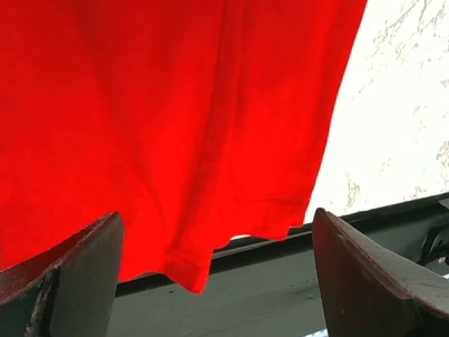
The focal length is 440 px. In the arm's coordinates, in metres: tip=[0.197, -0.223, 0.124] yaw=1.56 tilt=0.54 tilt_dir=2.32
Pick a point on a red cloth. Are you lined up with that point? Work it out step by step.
Red cloth: pixel (158, 46)
Where the gripper would land: (137, 112)
Offset right in the image ≈ 0.014 m
Offset up in the image ≈ 0.034 m
Image right, in the arm's axes = (cos(yaw), sin(yaw)) = (cos(1.56), sin(1.56)) = (0.011, 1.000)
Image up, in the arm's axes = (-sin(yaw), cos(yaw)) = (-1.000, 0.011)
Move = offset right × image right + offset up × image up = 0.014 × (0.011, 1.000) + 0.034 × (-1.000, 0.011) = (-0.034, 0.014) m
New position = tip + move = (0.197, -0.223) + (-0.034, 0.014) = (0.163, -0.209) m
Length of the move = √((-0.034)² + 0.014²) = 0.037 m
Lined up (within 0.02 m)? 0.037 ≥ 0.02, so no
